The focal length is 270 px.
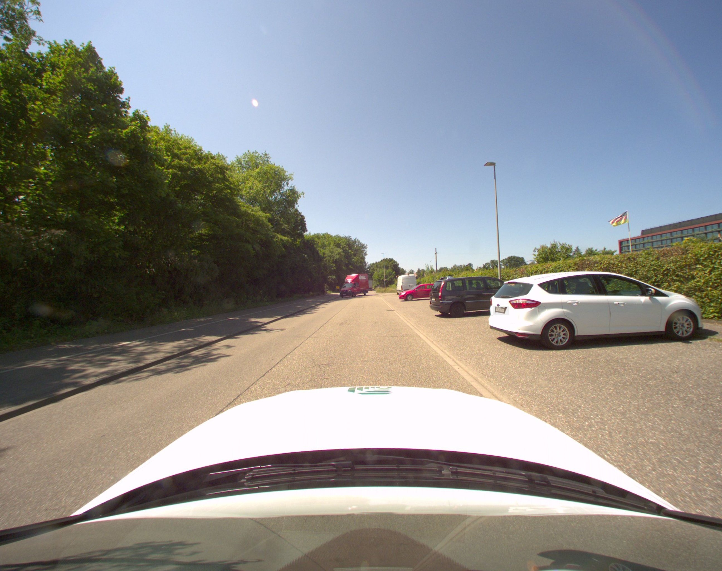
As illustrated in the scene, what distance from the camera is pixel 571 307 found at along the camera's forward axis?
18.7 feet

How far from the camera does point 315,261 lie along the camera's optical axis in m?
48.6

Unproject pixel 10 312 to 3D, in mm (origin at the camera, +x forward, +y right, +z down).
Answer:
(9175, -12073, 943)

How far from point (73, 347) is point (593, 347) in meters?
13.3

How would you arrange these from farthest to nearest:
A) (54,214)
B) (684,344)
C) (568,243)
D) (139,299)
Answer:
1. (568,243)
2. (139,299)
3. (54,214)
4. (684,344)

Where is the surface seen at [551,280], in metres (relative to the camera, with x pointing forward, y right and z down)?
(5.93, 4.06, -0.08)

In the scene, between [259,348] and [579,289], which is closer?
[579,289]

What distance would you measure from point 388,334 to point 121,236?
1219cm

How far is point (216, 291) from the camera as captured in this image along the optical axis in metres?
19.1

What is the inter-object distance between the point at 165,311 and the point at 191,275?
2.74 m

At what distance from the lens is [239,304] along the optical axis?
20769mm

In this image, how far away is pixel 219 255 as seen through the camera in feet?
64.7

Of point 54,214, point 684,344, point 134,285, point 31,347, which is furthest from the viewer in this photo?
point 134,285

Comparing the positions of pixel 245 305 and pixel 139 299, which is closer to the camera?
pixel 139 299

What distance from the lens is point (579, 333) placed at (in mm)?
5753

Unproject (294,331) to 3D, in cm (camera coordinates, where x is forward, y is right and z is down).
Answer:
(982, -260, 170)

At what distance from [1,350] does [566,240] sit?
2324 centimetres

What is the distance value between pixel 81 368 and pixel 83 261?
5.78 m

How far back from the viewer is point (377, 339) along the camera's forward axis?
7.69 metres

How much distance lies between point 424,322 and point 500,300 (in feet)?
14.4

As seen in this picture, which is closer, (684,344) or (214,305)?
(684,344)

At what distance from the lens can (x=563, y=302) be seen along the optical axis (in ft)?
18.8

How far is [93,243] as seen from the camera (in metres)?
9.96
